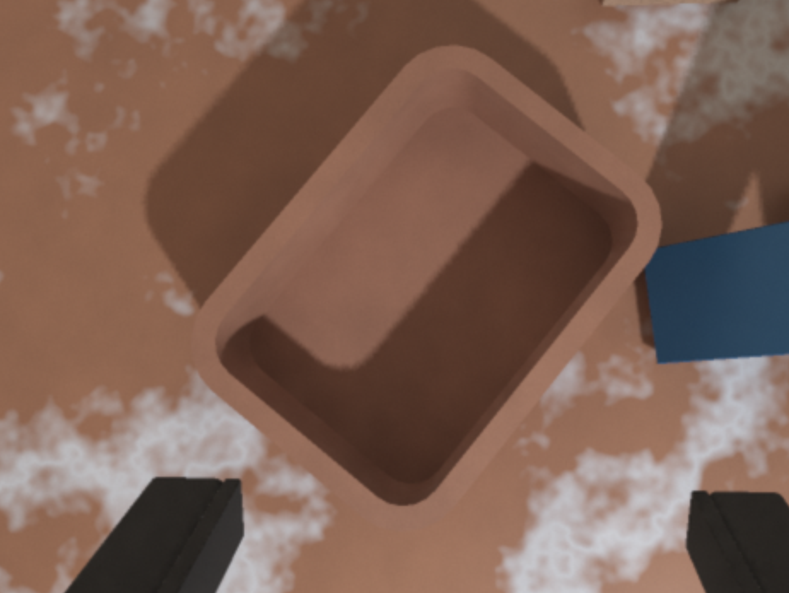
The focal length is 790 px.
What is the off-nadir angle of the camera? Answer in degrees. 6
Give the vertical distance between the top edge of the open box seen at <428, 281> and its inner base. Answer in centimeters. 4.1
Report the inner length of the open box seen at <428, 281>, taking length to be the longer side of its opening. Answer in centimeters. 12.1
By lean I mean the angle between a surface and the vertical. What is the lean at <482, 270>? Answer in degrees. 90
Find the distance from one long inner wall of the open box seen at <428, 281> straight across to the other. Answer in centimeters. 8.4
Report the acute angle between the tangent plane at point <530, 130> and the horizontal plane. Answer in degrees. 89
